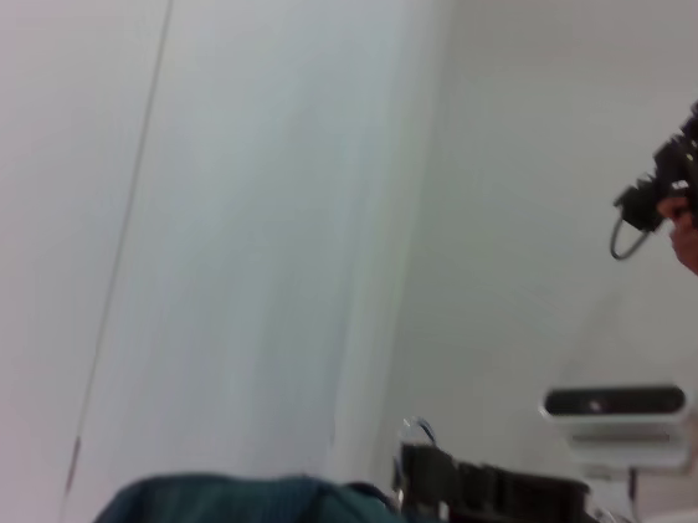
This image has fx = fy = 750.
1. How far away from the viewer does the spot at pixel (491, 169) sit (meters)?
around 1.596 meters
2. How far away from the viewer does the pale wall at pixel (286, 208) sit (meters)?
around 0.948 meters
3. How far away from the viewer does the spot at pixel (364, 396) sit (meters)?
around 1.430 meters
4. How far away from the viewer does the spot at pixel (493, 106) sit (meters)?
around 1.610 meters
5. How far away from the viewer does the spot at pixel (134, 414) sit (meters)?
around 0.702 meters
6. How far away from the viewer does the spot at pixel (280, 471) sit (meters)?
around 1.074 meters
